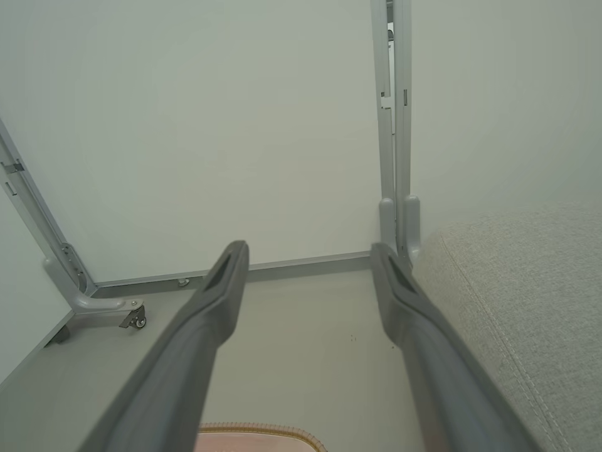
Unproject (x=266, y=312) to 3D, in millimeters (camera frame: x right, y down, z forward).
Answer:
(-94, 239, 844)

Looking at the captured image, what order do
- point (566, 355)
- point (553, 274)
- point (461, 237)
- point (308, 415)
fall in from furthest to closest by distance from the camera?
point (308, 415) > point (461, 237) > point (553, 274) > point (566, 355)

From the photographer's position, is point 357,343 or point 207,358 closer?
point 207,358

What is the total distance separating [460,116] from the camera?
71.1 cm

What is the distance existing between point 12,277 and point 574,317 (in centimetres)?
103.1

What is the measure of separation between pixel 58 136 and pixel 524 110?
113.8cm

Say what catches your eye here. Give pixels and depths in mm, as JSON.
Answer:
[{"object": "seat", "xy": [573, 314], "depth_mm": 264}]

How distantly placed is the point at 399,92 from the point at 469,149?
222 millimetres

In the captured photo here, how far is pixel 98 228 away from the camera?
88.7 centimetres

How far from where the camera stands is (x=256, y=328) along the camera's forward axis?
802 mm

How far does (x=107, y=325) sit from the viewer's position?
913 mm

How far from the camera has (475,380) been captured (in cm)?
6.3

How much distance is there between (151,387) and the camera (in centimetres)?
6.0

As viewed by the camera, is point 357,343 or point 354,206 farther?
point 354,206

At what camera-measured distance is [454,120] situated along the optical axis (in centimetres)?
71.6

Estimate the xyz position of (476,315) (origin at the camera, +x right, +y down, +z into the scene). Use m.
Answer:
(0.183, 0.094, 0.322)

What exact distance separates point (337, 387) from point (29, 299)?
30.57 inches

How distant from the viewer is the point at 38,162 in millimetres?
799
